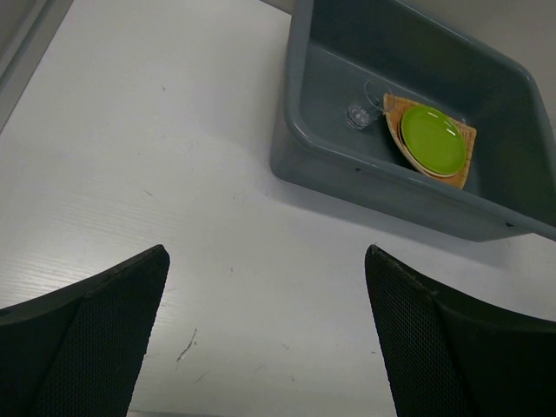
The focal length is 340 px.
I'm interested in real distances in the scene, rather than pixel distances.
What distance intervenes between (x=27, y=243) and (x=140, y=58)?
0.988 feet

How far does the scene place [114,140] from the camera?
442mm

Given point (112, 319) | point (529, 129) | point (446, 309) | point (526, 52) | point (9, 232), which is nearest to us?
point (446, 309)

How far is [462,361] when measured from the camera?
0.069 meters

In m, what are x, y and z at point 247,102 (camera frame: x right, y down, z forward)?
(-0.050, -0.174, 0.547)

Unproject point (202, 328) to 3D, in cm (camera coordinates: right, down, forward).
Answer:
(-8.9, 13.9, 40.5)

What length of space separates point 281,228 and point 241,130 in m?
0.163

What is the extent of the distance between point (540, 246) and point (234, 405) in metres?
0.709

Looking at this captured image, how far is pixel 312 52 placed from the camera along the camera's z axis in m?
0.640

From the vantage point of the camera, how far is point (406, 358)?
99 millimetres

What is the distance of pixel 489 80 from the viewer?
26.58 inches

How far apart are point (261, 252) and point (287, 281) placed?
55 mm

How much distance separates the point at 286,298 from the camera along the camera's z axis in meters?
0.459

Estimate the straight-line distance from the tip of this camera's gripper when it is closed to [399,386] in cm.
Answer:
7.3

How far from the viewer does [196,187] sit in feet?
1.523

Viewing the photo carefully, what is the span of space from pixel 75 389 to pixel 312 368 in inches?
15.87

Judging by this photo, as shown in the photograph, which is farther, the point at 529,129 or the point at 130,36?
the point at 529,129

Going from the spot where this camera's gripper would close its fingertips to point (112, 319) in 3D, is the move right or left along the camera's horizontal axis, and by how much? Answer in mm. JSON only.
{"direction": "left", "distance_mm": 42}

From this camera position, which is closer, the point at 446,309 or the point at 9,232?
the point at 446,309

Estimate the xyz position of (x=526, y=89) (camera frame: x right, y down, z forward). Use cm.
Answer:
(47.6, -23.5, 64.5)

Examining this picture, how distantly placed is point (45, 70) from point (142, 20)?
0.558 ft

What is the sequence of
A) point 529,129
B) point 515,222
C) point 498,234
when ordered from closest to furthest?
point 515,222 < point 498,234 < point 529,129

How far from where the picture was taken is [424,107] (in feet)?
2.174

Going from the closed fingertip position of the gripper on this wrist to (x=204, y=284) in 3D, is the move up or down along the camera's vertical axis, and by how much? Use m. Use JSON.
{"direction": "down", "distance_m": 0.074}

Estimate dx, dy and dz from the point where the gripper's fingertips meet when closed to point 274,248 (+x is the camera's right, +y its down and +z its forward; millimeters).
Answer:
(2, 34, 328)

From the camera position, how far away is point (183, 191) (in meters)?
0.455

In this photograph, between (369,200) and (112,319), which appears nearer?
(112,319)
